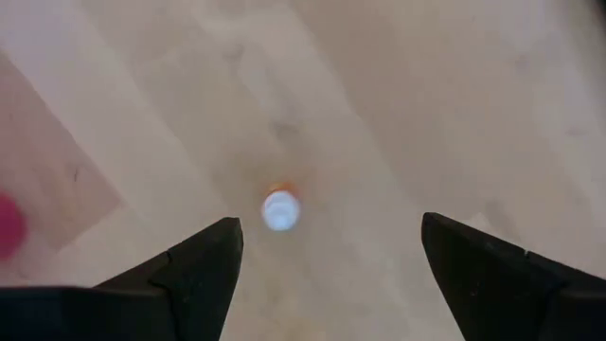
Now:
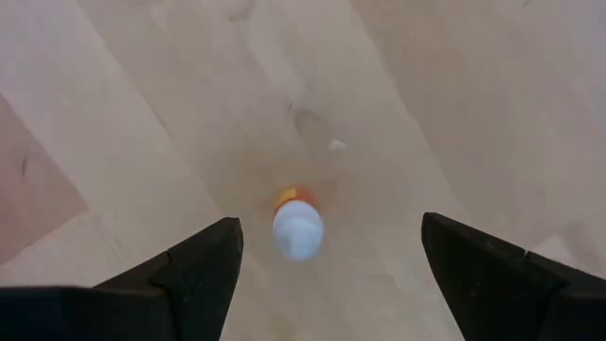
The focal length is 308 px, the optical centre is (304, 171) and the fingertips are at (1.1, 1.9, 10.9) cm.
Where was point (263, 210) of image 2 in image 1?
[256, 199]
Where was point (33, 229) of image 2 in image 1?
[82, 221]
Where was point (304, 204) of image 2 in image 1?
[286, 193]
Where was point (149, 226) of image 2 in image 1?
[171, 216]
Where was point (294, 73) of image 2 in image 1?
[277, 99]
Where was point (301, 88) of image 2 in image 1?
[282, 111]
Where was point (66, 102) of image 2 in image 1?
[107, 123]
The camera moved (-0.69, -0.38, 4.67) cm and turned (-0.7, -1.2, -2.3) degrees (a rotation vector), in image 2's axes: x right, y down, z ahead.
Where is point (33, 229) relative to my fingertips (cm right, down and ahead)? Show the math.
In image 1: (82, 221)
Lens distortion: small
With the camera's turn undone = (82, 221) rotated by (0.7, 1.2, 2.3) degrees = (90, 208)
Disparity in x = 90 - 33 = 57 px
Pixels from centre = 90 - 304 = -214 px
Depth = (focal length * move right - pixels from centre * move ahead) / disparity = (308 * (-0.69) - (-214) * 4.67) / 57 = (-212.52 - (-999.38)) / 57 = 786.86 / 57 = 13.8 cm
Right of the camera ≈ -12.3 cm
Down from the camera ≈ 2.6 cm
From the fingertips = (right, down, depth) - fingertips = (-12.3, 2.6, 13.8) - (1.1, 1.9, 10.9) = (-13.4, 0.7, 2.9) cm
Is that point where the fingertips would close? no
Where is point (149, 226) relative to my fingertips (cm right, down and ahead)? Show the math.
In image 1: (171, 216)
Lens distortion: small
With the camera's turn undone = (171, 216) rotated by (0.7, 1.2, 2.3) degrees = (177, 207)
Disparity in x = 177 - 149 = 28 px
Pixels from centre = 177 - 304 = -127 px
Depth = (focal length * move right - pixels from centre * move ahead) / disparity = (308 * (-0.69) - (-127) * 4.67) / 28 = (-212.52 - (-593.09)) / 28 = 380.57 / 28 = 13.6 cm
Right of the camera = (x - centre x) * depth / focal length = (149 - 304) * 13.6 / 308 = -6.8 cm
Down from the camera = (y - centre y) * depth / focal length = (226 - 171) * 13.6 / 308 = 2.4 cm
From the fingertips = (right, down, depth) - fingertips = (-6.8, 2.4, 13.6) - (1.1, 1.9, 10.9) = (-7.9, 0.5, 2.7) cm
Is that point where the fingertips would close? no
